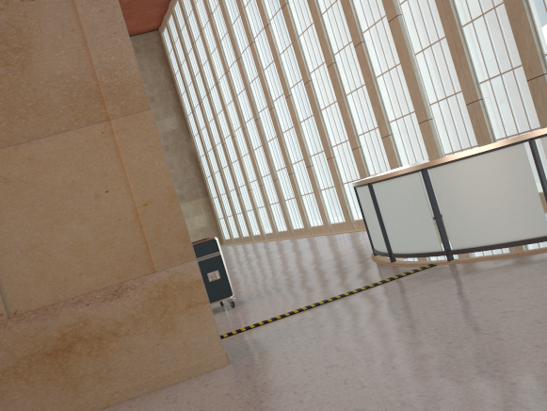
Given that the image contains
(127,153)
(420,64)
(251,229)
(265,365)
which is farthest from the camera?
(251,229)

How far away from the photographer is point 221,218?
2527 inches

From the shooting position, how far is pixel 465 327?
8.94 metres

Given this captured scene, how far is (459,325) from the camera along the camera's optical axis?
9.13 metres

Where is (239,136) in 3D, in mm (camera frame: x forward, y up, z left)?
(51530, 4277, 2094)

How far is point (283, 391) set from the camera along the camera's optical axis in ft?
28.0

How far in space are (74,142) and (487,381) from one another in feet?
20.6

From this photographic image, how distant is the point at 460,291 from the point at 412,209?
13.0 feet

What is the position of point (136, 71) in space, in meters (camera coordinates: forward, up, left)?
(10.99, 1.77, 1.81)

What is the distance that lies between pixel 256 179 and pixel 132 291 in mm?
39844

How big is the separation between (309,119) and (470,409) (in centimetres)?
3262

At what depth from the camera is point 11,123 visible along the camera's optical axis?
1059 cm

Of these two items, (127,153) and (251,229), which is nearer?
(127,153)

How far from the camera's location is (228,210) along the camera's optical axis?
200ft

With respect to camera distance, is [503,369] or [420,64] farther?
[420,64]

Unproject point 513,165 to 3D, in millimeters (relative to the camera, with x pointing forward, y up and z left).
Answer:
(12634, 608, -3649)

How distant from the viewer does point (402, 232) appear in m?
15.7

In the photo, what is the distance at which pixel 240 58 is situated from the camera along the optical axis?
151ft

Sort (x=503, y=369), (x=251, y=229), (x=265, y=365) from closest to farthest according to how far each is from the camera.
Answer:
(x=503, y=369)
(x=265, y=365)
(x=251, y=229)

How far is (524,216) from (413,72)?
586 inches

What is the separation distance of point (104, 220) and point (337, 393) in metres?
4.38

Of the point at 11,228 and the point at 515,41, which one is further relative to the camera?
the point at 515,41

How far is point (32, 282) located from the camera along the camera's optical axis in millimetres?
10512
